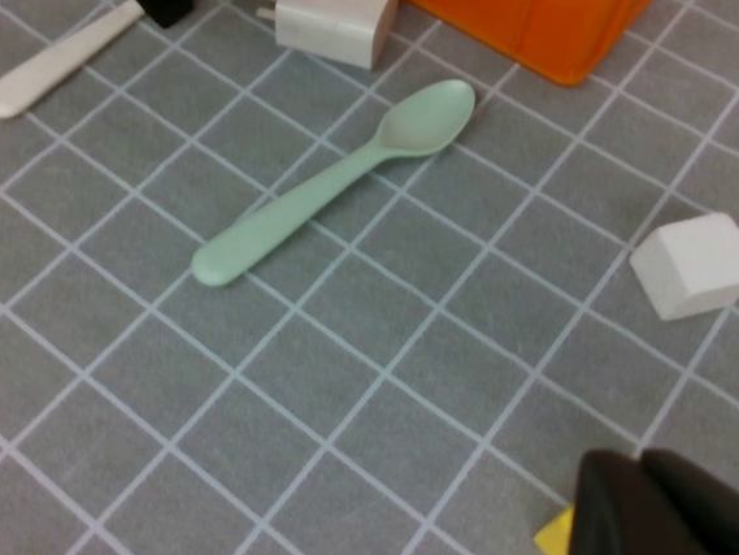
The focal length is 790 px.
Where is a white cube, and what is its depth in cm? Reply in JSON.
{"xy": [692, 265], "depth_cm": 32.7}
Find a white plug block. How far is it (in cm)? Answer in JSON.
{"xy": [337, 12], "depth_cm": 39.5}
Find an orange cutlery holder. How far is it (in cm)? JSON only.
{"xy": [546, 9], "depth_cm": 37.9}
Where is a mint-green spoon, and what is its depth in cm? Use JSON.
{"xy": [337, 185], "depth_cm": 36.4}
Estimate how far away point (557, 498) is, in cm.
31.1
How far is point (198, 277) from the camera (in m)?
0.348
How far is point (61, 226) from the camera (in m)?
0.364
